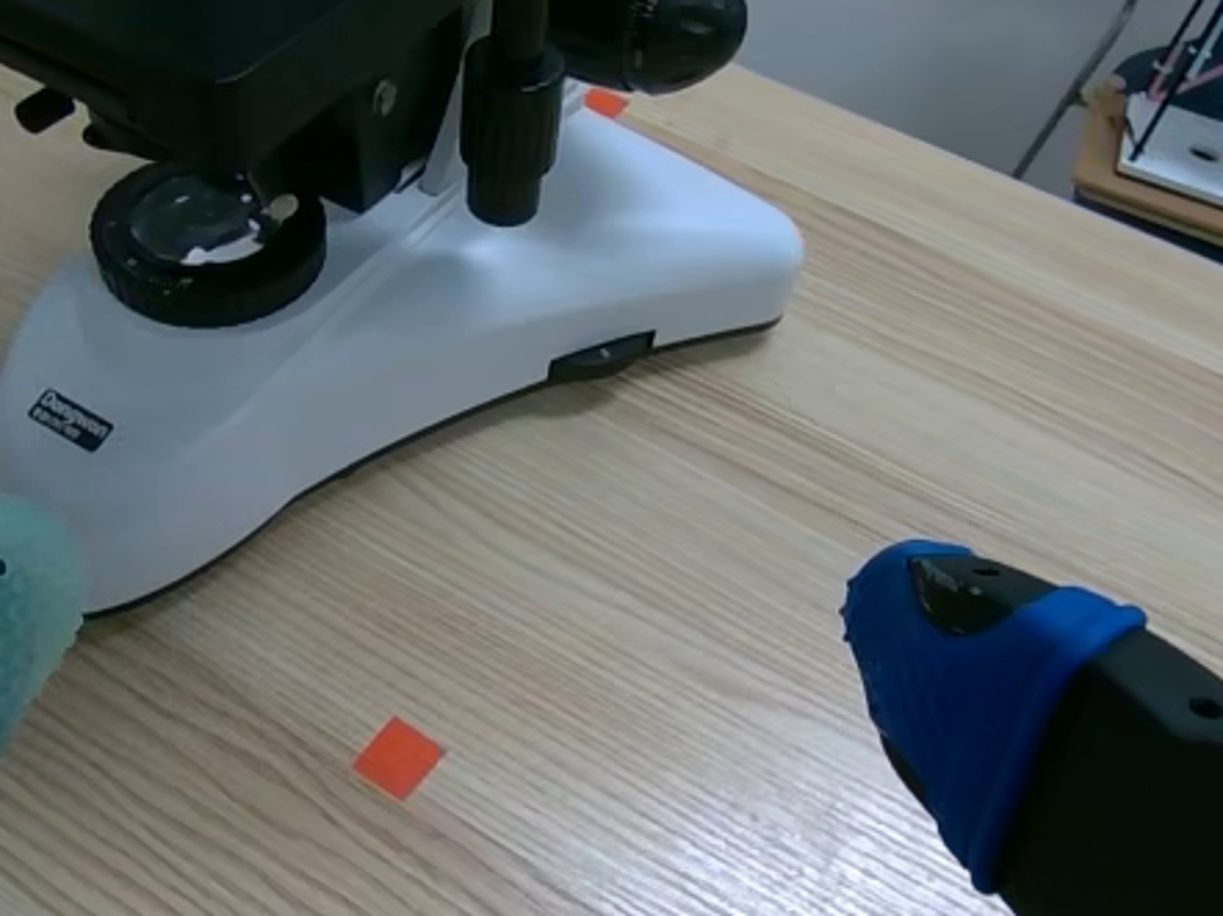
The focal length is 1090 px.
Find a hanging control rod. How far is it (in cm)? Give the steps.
Pixel: (521, 103)
Edge pixels: (462, 94), (558, 99)
Apparent size = √((558 − 462)² + (99 − 94)²) = 96 px
Real size ≈ 2.5 cm
Distance = focal length × real size / apparent size = 1090 × 2.5 / 96 = 28.4 cm
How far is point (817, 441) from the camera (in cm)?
39.7
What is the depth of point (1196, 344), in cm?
45.0
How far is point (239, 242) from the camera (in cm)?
29.7
